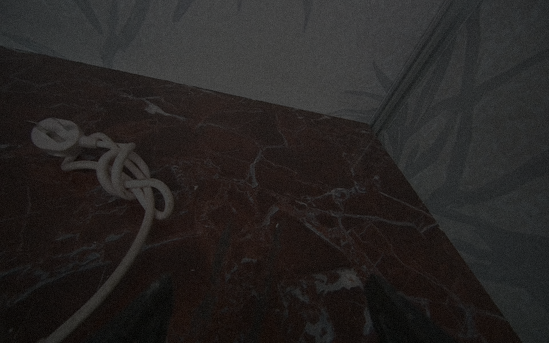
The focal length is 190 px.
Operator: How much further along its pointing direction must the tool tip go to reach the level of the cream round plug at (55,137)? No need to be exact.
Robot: 13cm
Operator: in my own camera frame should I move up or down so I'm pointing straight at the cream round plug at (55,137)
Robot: up
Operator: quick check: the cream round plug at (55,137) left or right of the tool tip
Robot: left
